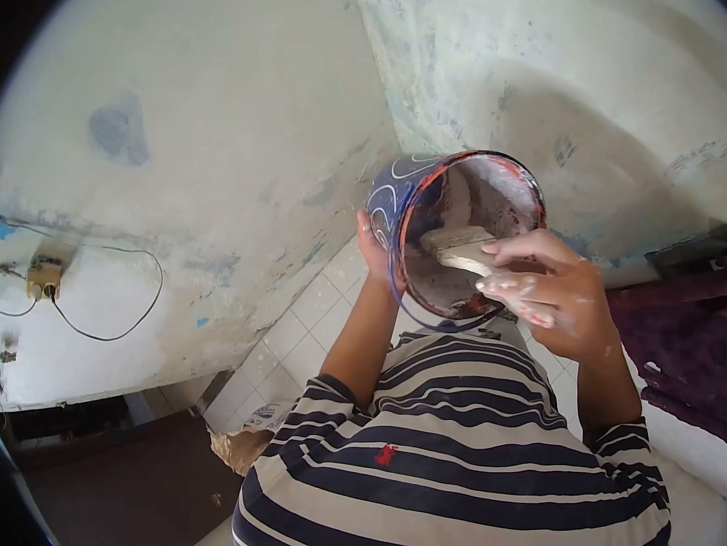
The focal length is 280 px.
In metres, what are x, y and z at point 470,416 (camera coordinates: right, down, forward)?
(0.110, 0.152, 0.251)

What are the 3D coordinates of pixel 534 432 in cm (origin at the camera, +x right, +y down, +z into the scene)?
(16.0, 15.3, 19.8)

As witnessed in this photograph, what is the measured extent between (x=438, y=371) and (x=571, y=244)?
0.577m

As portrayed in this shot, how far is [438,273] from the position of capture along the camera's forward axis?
1.135ft

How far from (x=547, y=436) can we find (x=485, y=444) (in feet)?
0.214

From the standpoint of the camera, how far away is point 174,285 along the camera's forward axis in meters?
0.765

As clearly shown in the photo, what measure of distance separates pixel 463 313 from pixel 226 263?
35.96 inches

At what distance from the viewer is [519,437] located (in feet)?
0.641

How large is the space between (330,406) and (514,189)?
13.71 inches

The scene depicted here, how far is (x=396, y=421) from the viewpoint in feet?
0.855

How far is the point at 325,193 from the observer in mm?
1108

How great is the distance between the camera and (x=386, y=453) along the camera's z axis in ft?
0.686

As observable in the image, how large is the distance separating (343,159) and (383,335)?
2.606 feet

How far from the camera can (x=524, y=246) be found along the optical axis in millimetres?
185

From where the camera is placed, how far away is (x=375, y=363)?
41.5 cm

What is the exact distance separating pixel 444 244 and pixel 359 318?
0.618 ft

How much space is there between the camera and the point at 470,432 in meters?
0.221

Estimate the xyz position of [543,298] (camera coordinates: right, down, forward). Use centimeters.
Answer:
(12.0, 1.6, 15.9)
